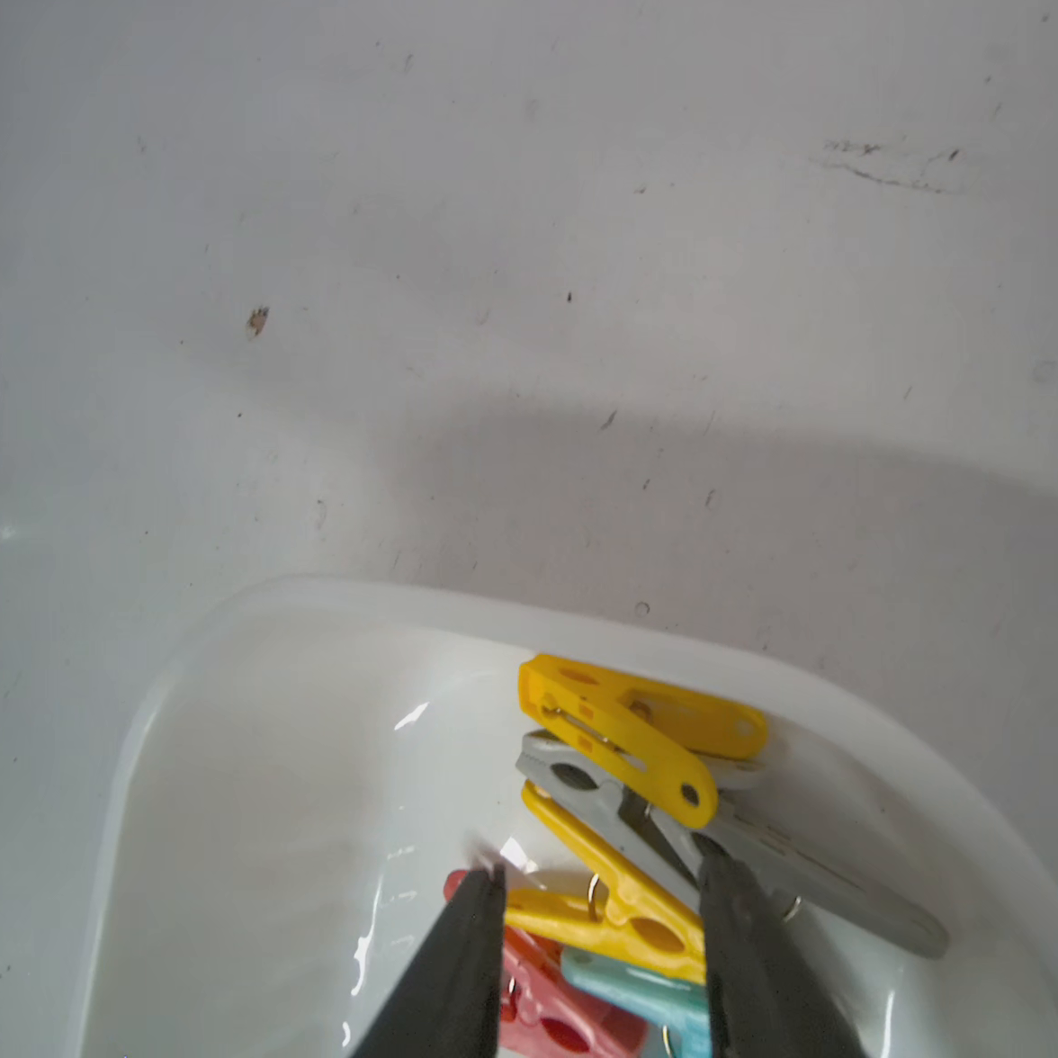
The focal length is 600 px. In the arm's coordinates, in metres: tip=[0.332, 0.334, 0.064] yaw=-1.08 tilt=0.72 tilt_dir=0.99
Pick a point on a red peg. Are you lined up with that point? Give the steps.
Red peg: pixel (560, 1022)
Going straight down, the gripper lands at: (635, 816)
Error right in the image ≈ -0.021 m
Error up in the image ≈ -0.046 m
Image right, in the arm's axes = (cos(yaw), sin(yaw)) = (cos(-1.08), sin(-1.08)) = (0.471, -0.882)
Image up, in the arm's axes = (-sin(yaw), cos(yaw)) = (0.882, 0.471)
Move = error right × image right + error up × image up = -0.021 × (0.471, -0.882) + (-0.046) × (0.882, 0.471) = (-0.050, -0.003) m
Goal = tip + move = (0.332, 0.334) + (-0.050, -0.003) = (0.282, 0.331) m
Length of the move = √((-0.050)² + (-0.003)²) = 0.050 m
Lined up (within 0.02 m)? 0.050 ≥ 0.02, so no
